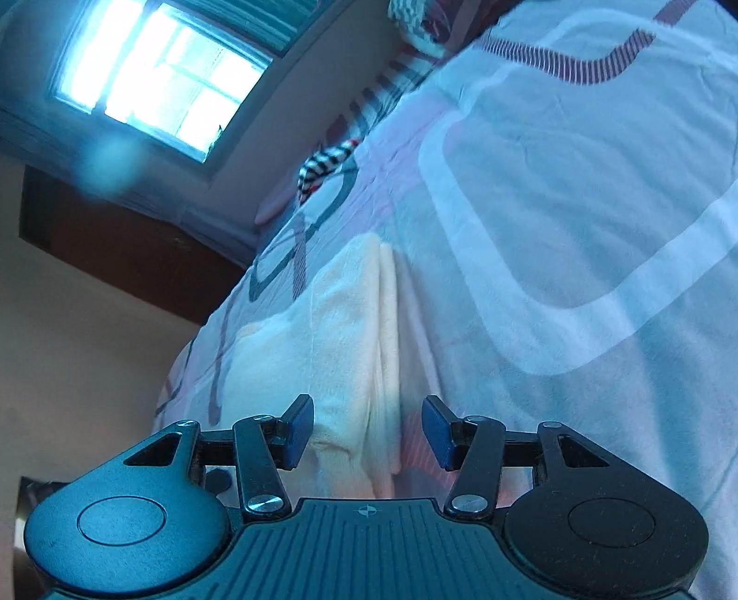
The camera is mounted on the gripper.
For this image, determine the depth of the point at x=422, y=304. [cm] 20.9
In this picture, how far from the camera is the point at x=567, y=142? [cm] 16.8
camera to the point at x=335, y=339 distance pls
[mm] 206
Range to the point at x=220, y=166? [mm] 1874
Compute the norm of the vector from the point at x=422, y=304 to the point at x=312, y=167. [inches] 31.8
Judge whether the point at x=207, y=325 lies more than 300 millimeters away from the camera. yes
